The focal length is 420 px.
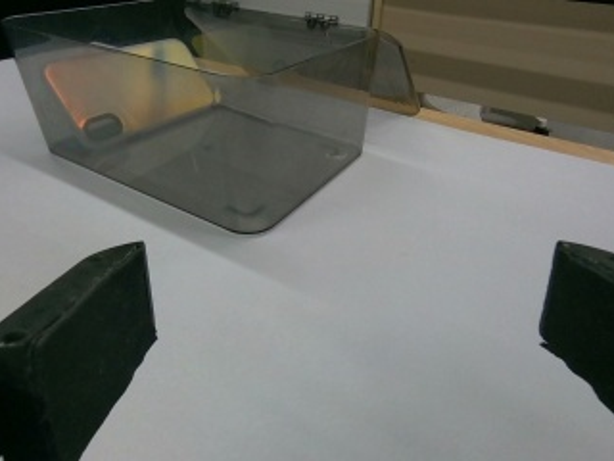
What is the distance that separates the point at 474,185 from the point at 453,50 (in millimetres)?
1174

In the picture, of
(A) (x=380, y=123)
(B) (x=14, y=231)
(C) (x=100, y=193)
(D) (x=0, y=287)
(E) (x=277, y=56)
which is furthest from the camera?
(A) (x=380, y=123)

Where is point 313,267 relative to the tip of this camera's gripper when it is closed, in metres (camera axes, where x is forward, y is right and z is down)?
(0.127, -0.006, 0.013)

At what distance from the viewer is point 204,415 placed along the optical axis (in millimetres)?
164

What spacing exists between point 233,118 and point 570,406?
0.666 ft

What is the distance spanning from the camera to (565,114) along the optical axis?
1.237 meters

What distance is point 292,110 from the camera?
0.236 meters

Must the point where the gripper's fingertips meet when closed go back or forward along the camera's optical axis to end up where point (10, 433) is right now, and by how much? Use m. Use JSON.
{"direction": "back", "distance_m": 0.054}

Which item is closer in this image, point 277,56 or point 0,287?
point 0,287

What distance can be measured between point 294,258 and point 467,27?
1292 mm

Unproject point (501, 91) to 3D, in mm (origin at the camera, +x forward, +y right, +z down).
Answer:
(1300, 613, -437)

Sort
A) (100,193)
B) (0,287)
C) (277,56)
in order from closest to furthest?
(0,287) → (100,193) → (277,56)

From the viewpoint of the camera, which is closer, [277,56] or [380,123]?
[277,56]

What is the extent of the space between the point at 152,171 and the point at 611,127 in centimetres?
136.6

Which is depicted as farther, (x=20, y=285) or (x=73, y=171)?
(x=73, y=171)

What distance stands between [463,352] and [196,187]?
175 mm

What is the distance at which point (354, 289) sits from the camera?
226 millimetres

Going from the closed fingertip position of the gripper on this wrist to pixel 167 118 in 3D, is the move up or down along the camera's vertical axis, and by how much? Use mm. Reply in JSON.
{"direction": "up", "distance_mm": 72}

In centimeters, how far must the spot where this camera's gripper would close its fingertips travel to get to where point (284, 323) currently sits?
10.2

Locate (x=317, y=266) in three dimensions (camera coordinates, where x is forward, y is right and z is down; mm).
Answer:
(240, 6, 20)

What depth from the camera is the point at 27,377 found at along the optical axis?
2.20 inches

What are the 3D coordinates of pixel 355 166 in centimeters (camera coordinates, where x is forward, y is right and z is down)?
(34.2, 4.0, -5.3)

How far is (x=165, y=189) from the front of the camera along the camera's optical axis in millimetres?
275

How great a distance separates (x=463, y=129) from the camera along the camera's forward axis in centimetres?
41.3

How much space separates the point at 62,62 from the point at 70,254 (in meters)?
0.126

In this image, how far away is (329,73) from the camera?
0.256m

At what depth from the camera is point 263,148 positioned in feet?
0.755
